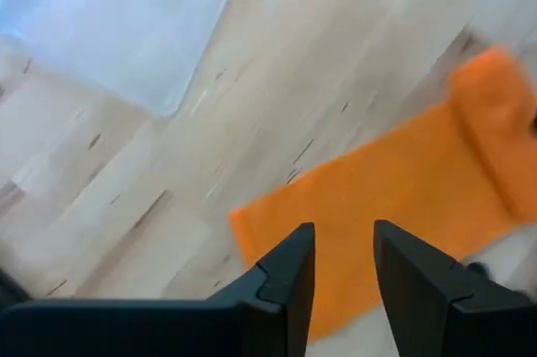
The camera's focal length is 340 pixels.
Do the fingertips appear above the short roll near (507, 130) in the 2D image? No.
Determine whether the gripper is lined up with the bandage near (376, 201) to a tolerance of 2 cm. no
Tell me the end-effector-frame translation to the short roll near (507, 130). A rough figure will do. Along the gripper's own axes, the short roll near (507, 130) is offset from the fingertips by 12 cm to the right, 1 cm up and 13 cm forward.
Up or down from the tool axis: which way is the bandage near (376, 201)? In the gripper frame, pointing straight at the bandage near (376, 201) requires the gripper to move down.
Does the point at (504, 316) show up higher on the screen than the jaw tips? No.
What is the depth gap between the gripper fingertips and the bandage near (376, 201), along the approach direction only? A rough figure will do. The axial distance from the jaws to the bandage near (376, 201) is 12 cm.
